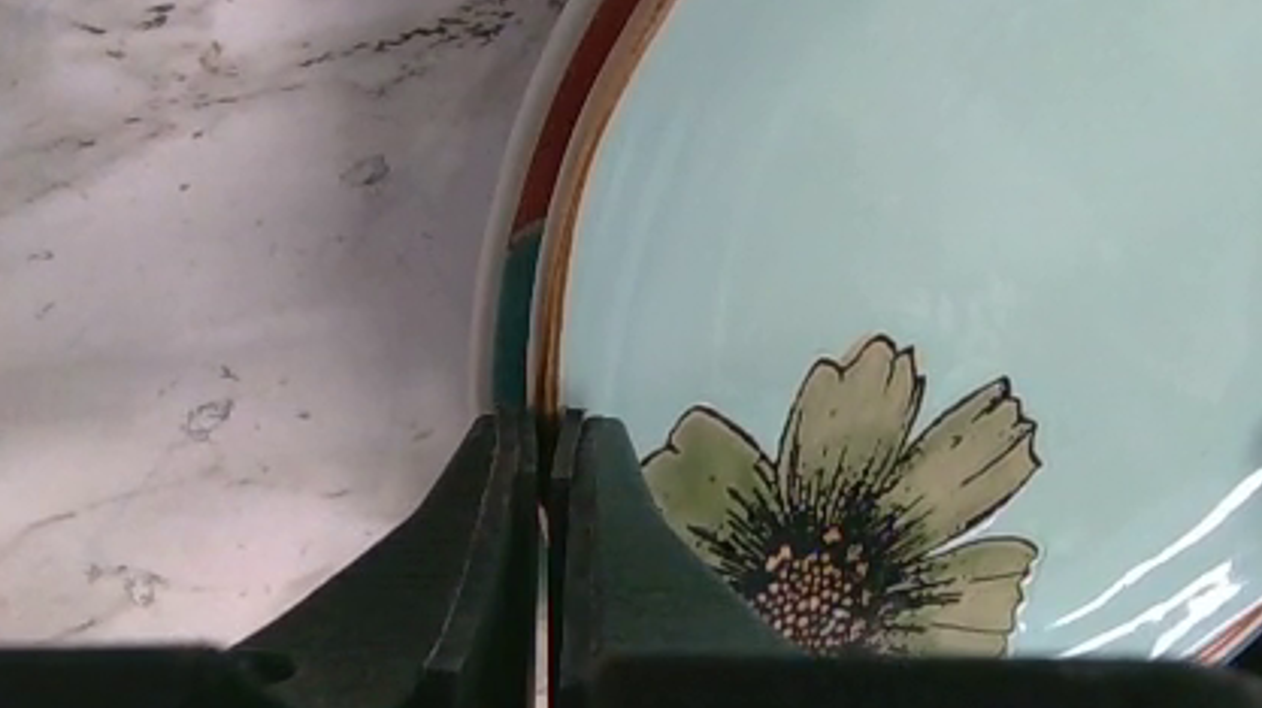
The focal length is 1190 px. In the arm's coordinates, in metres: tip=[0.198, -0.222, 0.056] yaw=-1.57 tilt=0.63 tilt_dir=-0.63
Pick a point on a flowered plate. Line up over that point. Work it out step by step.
Flowered plate: pixel (1069, 122)
Spot straight below the gripper: (447, 316)
Offset right in the image ≈ 0.095 m
Offset up in the image ≈ 0.029 m
Image right, in the arm's axes = (cos(yaw), sin(yaw)) = (cos(-1.57), sin(-1.57)) = (0.001, -1.000)
Image up, in the arm's axes = (-sin(yaw), cos(yaw)) = (1.000, 0.001)
Move = offset right · image right + offset up · image up = 0.095 · (0.001, -1.000) + 0.029 · (1.000, 0.001) = (0.029, -0.095) m
New position = tip + move = (0.198, -0.222) + (0.029, -0.095) = (0.227, -0.317) m
Distance to move = √(0.029² + (-0.095)²) = 0.099 m
Lined up before the move (within 0.02 m)? 0.099 ≥ 0.02, so no
